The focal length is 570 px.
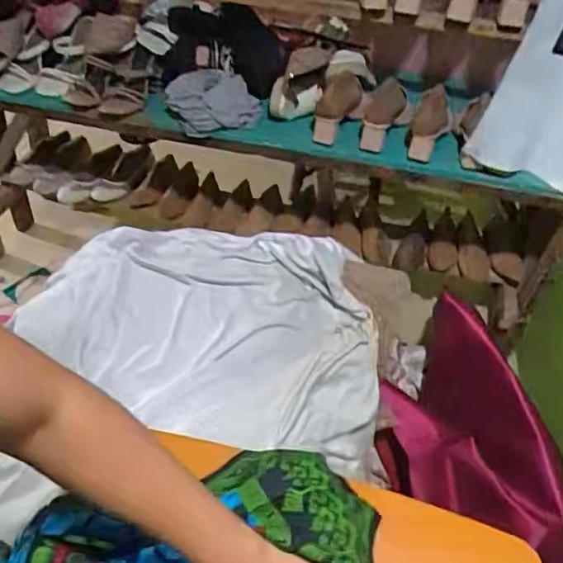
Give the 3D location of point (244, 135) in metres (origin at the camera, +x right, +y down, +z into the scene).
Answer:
(-0.080, -0.318, 1.236)

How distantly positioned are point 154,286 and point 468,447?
639 mm

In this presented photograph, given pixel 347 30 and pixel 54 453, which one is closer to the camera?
pixel 54 453

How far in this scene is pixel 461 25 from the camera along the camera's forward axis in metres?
1.101

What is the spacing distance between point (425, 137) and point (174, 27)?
681mm

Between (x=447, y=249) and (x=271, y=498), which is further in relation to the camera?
(x=447, y=249)

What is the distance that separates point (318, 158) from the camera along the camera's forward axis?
122.0 centimetres

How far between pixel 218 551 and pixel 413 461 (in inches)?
28.32

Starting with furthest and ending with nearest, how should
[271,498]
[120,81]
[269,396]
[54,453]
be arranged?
1. [120,81]
2. [269,396]
3. [271,498]
4. [54,453]

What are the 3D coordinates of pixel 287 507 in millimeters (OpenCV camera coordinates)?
(5, 195, 489)

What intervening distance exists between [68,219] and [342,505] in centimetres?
169.6

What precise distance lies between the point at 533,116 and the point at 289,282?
2.202 ft

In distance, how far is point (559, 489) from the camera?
3.474ft

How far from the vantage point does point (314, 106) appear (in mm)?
1231

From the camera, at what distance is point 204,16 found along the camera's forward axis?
1.337 metres

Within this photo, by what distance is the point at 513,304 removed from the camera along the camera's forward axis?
57.91 inches

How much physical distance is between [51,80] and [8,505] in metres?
0.951

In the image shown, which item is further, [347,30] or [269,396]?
[347,30]

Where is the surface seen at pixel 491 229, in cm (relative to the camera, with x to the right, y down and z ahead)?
(59.8, -14.7, 161.0)

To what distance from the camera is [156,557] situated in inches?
18.50

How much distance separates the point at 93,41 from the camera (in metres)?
1.298

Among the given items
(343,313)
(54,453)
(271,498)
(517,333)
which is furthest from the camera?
(517,333)

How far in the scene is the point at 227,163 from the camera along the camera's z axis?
1654 millimetres
